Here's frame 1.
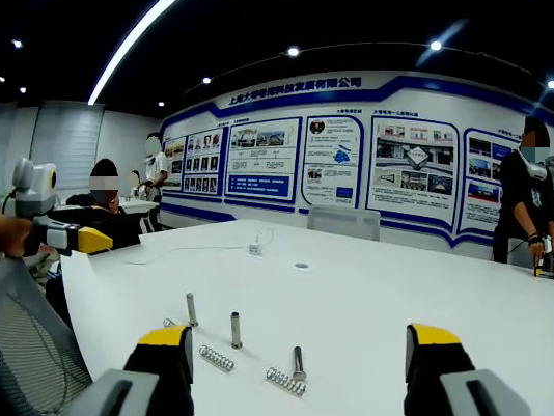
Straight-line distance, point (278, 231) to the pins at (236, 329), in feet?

approx. 2.9 feet

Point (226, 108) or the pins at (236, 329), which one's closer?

the pins at (236, 329)

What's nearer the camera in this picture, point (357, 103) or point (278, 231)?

point (278, 231)

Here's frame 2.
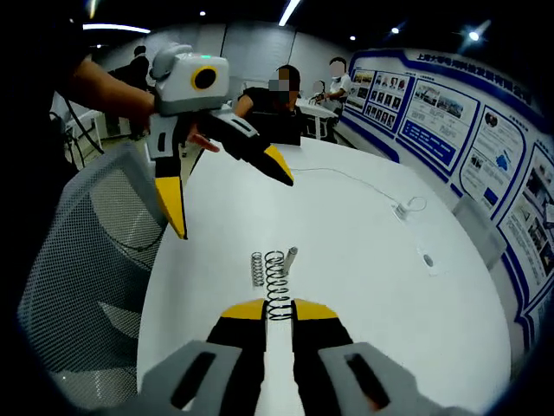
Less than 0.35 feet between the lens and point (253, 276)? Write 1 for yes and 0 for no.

0

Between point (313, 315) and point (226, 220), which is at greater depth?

point (226, 220)

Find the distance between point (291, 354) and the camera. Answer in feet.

approx. 0.6 feet

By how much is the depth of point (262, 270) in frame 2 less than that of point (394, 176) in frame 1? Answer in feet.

5.6 feet

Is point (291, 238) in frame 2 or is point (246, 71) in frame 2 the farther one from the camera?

point (246, 71) in frame 2

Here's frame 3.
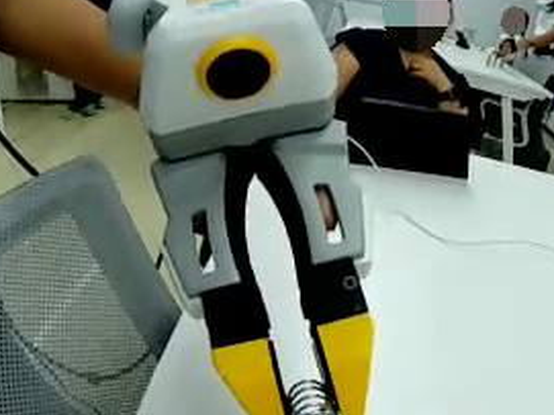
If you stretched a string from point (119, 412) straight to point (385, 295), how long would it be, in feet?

approx. 0.9 feet

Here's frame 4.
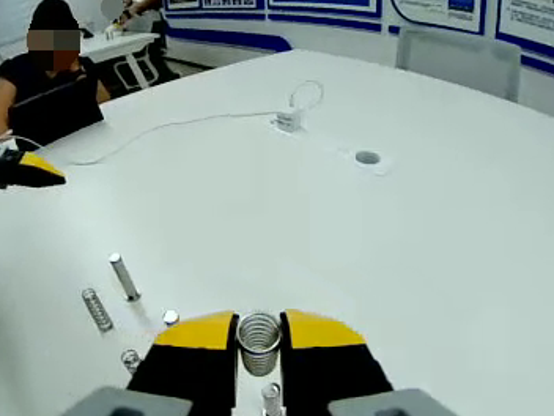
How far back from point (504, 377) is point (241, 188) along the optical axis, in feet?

approx. 0.8 feet

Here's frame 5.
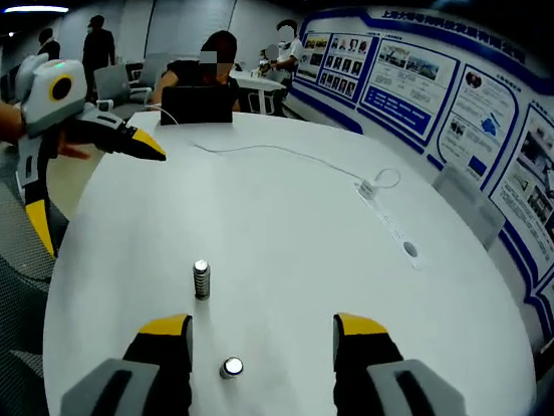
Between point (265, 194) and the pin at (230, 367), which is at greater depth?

point (265, 194)

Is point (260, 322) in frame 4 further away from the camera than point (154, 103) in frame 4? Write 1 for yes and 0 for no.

0

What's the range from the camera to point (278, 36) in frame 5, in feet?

approx. 11.5 feet

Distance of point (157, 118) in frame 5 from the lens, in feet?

approx. 1.9 feet

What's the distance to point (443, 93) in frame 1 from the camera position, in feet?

approx. 5.3 feet

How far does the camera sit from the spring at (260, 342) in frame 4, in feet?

approx. 0.4 feet

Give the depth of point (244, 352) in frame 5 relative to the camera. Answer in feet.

approx. 0.6 feet

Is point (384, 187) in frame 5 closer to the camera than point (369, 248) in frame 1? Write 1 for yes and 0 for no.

1

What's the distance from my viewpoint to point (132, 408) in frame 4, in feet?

approx. 0.2 feet

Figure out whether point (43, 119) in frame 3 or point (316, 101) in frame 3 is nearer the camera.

point (316, 101) in frame 3

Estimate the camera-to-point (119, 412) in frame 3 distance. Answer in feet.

approx. 1.1 feet

